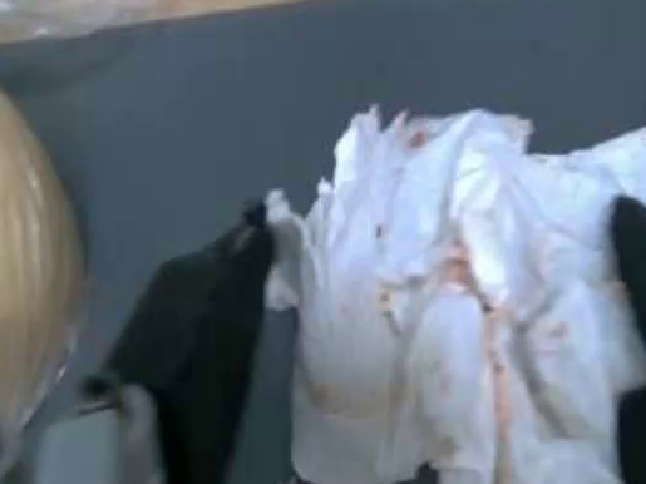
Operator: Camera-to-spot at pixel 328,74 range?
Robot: Roughly 15.2 centimeters.
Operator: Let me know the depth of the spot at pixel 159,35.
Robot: Roughly 17.3 centimeters.
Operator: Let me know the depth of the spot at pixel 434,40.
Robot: Roughly 14.7 centimeters.
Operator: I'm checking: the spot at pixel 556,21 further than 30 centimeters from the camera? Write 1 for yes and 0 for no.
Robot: 0
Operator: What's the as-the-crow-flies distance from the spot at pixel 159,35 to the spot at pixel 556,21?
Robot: Roughly 10.5 centimeters.
